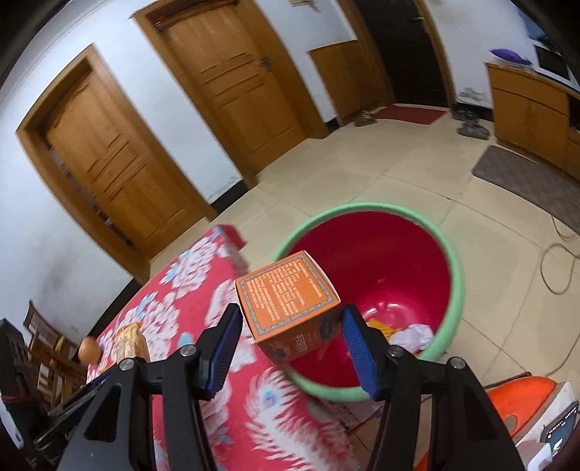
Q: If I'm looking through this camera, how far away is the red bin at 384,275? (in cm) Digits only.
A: 37.1
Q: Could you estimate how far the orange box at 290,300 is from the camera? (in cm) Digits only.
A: 11.3
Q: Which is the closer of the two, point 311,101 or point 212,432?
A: point 212,432
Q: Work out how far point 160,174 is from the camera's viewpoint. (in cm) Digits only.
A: 159.2
